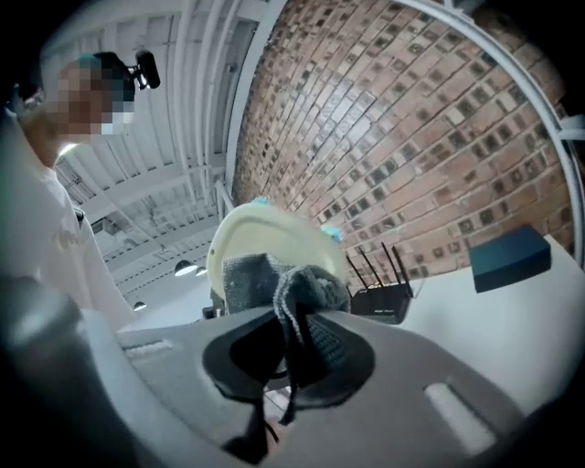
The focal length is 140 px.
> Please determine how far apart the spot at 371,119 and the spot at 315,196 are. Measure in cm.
45.0
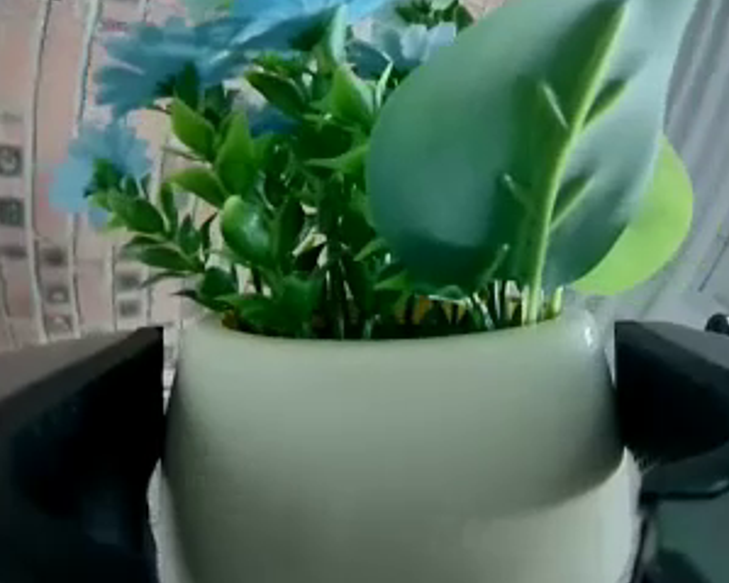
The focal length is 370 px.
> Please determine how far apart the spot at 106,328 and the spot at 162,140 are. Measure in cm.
37.2
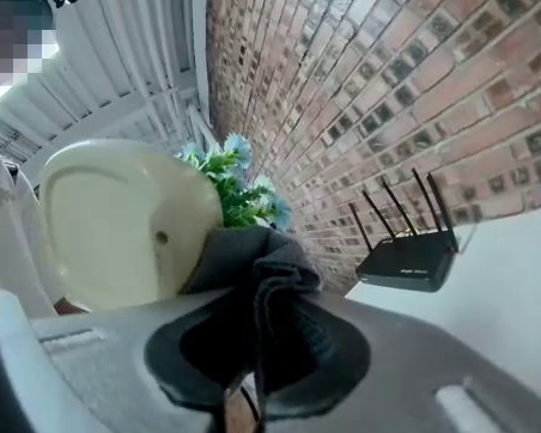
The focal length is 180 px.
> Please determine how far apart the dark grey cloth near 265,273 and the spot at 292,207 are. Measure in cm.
120.9
